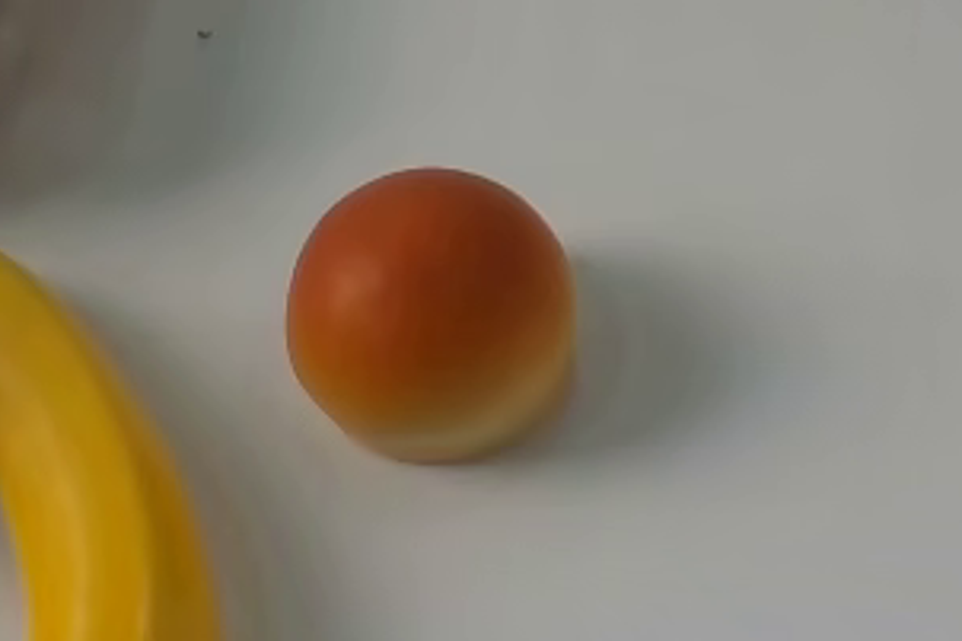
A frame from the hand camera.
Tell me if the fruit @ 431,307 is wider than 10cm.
no
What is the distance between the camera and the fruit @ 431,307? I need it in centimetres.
41.3cm.
